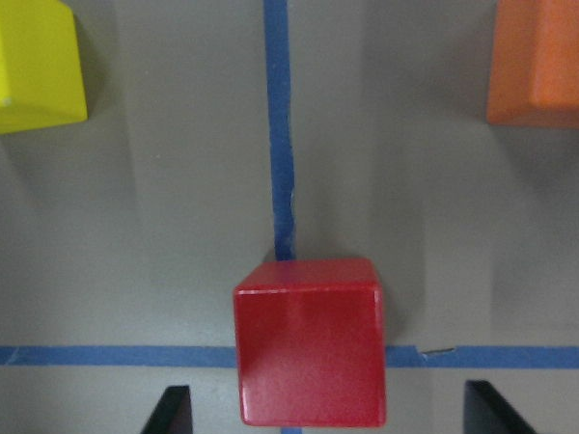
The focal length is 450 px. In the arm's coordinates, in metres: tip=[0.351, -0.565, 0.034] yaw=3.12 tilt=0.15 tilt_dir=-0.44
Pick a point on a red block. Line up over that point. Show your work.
Red block: at (310, 332)
Where the gripper would land: (324, 392)
Offset right in the image ≈ -0.004 m
Offset up in the image ≈ 0.025 m
Image right, in the arm's axes = (cos(yaw), sin(yaw)) = (cos(3.12), sin(3.12)) = (-1.000, 0.022)
Image up, in the arm's axes = (-sin(yaw), cos(yaw)) = (-0.022, -1.000)
Move = offset right × image right + offset up × image up = -0.004 × (-1.000, 0.022) + 0.025 × (-0.022, -1.000) = (0.003, -0.025) m
New position = tip + move = (0.351, -0.565) + (0.003, -0.025) = (0.354, -0.590) m
Length of the move = √(0.003² + (-0.025)²) = 0.025 m
Lined up before moving (within 0.02 m)? 0.025 ≥ 0.02, so no
